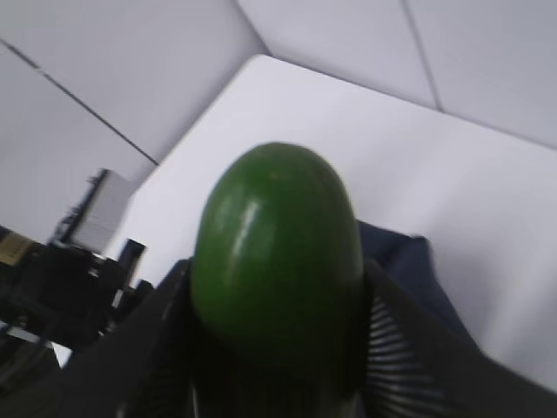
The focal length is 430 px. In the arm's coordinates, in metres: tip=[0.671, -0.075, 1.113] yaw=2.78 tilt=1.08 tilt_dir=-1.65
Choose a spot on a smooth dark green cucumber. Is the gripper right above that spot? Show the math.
Smooth dark green cucumber: pixel (277, 253)
Going straight down, the gripper lands at: (276, 282)
Gap right in the image ≈ 0.016 m
Gap up in the image ≈ -0.008 m (measured in the arm's xy plane; from this camera angle, the point appears above the landing spot)
Image right, in the arm's axes = (cos(yaw), sin(yaw)) = (cos(2.78), sin(2.78)) = (-0.935, 0.354)
Image up, in the arm's axes = (-sin(yaw), cos(yaw)) = (-0.354, -0.935)
Move = gap right * image right + gap up * image up = 0.016 * (-0.935, 0.354) + (-0.008) * (-0.354, -0.935) = (-0.012, 0.013) m
Goal = tip + move = (0.671, -0.075) + (-0.012, 0.013) = (0.659, -0.062) m
Length of the move = sqrt((-0.012)^2 + 0.013^2) = 0.018 m
Lined up (within 0.02 m)? 0.018 < 0.02, so yes
